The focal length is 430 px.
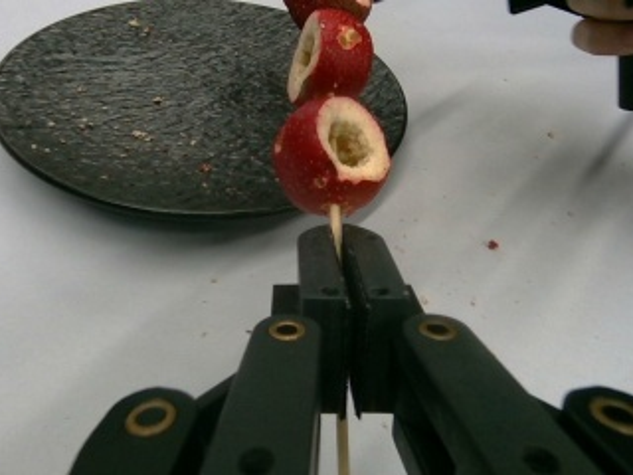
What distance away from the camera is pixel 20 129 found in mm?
175

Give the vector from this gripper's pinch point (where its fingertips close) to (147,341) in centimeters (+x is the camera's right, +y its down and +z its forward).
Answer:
(-6.2, 2.9, 3.2)

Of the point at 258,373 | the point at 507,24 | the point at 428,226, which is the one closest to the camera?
the point at 258,373

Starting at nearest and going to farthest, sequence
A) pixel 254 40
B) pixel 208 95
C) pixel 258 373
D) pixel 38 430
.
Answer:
pixel 258 373
pixel 38 430
pixel 208 95
pixel 254 40

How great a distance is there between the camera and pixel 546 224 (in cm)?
22.0

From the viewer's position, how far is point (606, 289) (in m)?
0.196

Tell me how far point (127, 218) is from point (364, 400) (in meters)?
0.140

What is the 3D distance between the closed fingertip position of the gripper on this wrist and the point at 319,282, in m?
0.030

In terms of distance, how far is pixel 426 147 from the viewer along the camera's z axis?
252 millimetres

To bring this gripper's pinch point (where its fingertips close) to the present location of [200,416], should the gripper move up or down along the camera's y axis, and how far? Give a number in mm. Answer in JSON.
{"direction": "down", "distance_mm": 18}

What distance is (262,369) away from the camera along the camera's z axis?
0.062 meters

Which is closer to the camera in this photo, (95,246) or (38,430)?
(38,430)

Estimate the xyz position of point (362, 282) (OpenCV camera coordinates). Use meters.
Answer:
(0.009, 0.008, 0.083)

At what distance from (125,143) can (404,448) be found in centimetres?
17.8

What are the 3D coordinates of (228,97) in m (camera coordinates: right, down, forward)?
(-0.049, -0.078, 0.237)

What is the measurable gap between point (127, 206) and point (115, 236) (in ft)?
0.084

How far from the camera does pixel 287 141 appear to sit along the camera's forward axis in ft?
0.348

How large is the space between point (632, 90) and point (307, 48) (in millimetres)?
163

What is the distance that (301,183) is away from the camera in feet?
0.346

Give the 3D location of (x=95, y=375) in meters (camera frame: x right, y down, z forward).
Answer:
(-0.072, 0.045, 0.136)

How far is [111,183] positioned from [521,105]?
0.268 m

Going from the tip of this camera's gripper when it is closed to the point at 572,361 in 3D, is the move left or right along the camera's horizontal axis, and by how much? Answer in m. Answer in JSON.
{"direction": "right", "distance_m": 0.094}

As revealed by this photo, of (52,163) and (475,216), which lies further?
(475,216)

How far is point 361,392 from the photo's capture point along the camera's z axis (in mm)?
80

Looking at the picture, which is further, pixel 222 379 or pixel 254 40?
pixel 254 40

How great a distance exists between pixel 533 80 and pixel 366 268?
1.022 ft

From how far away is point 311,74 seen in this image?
0.126 m
